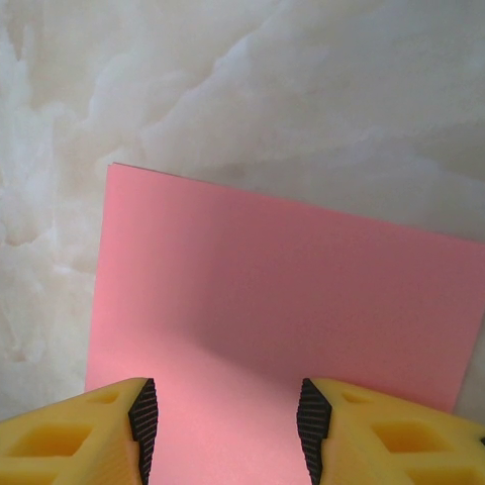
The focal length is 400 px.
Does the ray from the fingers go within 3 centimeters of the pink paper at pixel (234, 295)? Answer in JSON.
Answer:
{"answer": true}
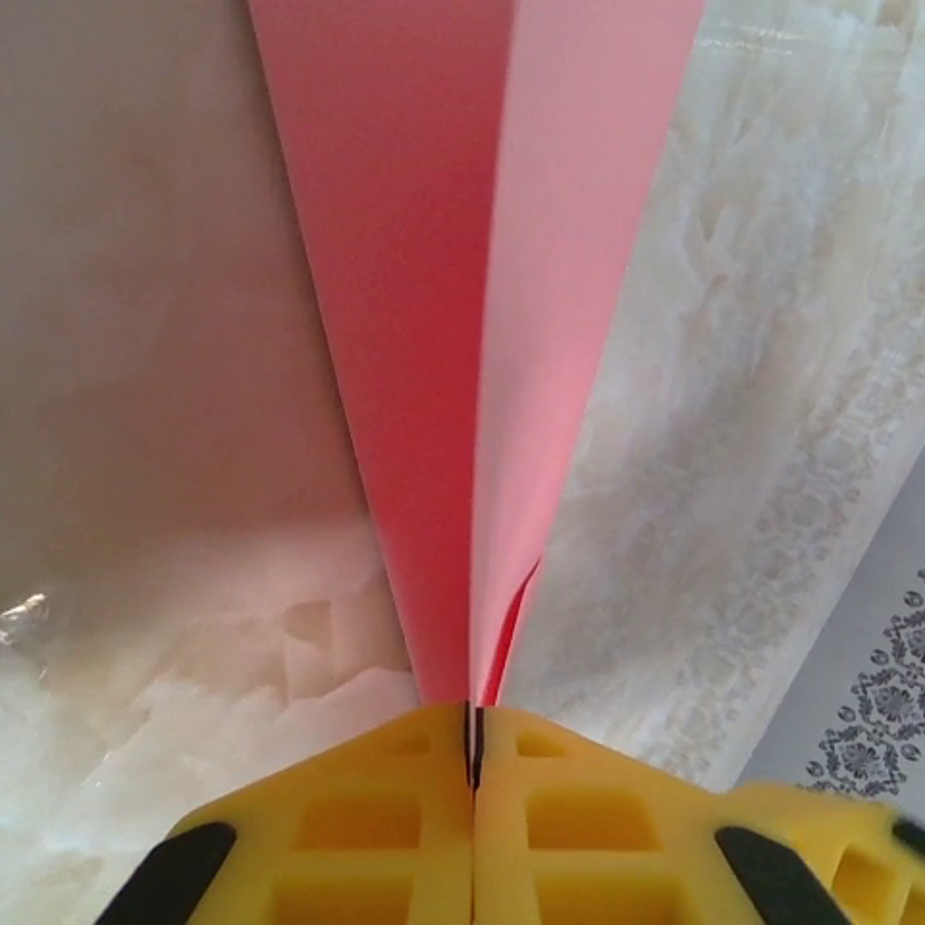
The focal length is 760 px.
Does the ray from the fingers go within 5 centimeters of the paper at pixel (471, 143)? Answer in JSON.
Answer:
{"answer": false}
